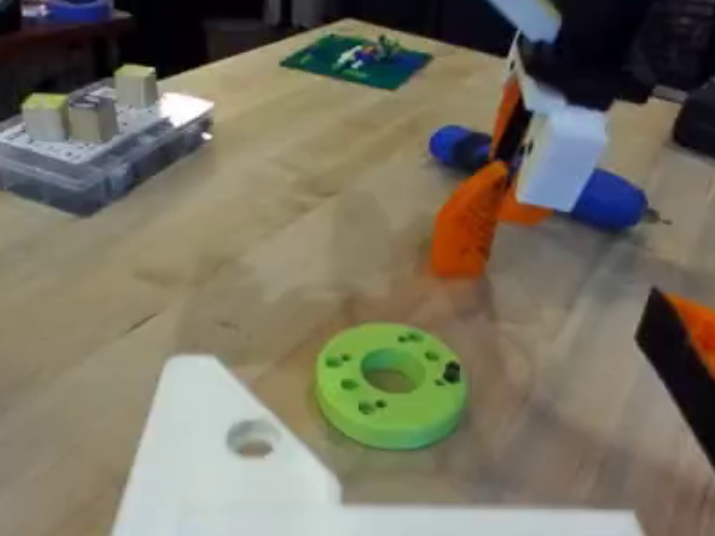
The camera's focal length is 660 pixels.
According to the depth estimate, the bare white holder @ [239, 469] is 103 millimetres from the camera.
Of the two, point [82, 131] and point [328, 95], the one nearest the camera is point [82, 131].
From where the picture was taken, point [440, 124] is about 758 millimetres away.
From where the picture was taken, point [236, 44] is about 1969 millimetres away.
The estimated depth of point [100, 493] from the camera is 325 millimetres.
